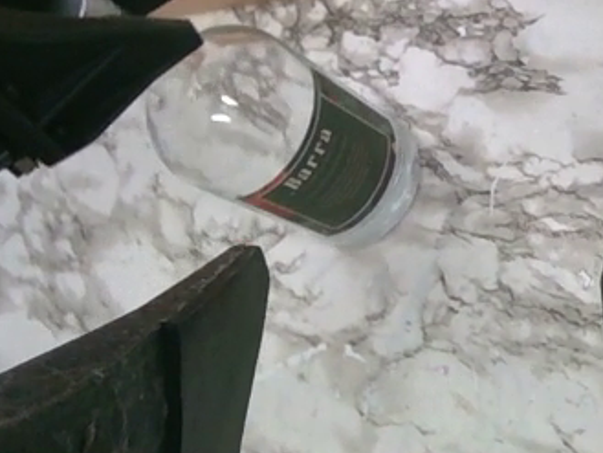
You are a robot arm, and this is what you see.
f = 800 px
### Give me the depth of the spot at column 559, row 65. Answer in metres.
0.469

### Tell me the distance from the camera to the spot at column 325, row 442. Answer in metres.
0.511

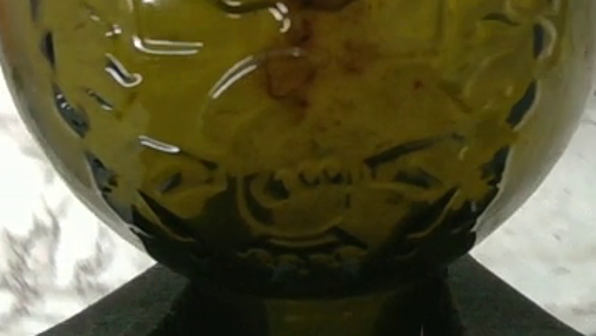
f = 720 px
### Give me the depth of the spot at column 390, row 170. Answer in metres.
0.078

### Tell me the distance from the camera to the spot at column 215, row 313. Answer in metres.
0.103

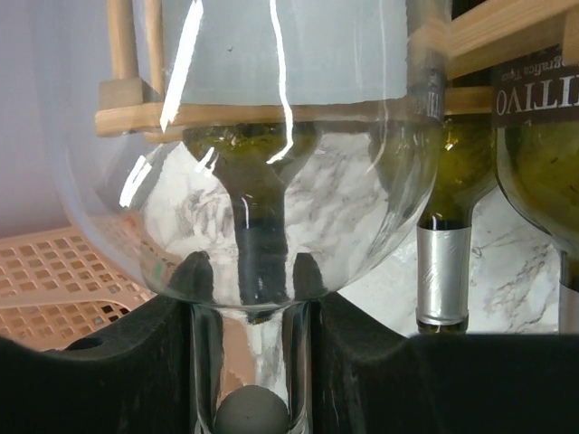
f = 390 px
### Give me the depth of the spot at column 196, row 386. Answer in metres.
0.105

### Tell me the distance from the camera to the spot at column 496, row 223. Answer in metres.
0.287

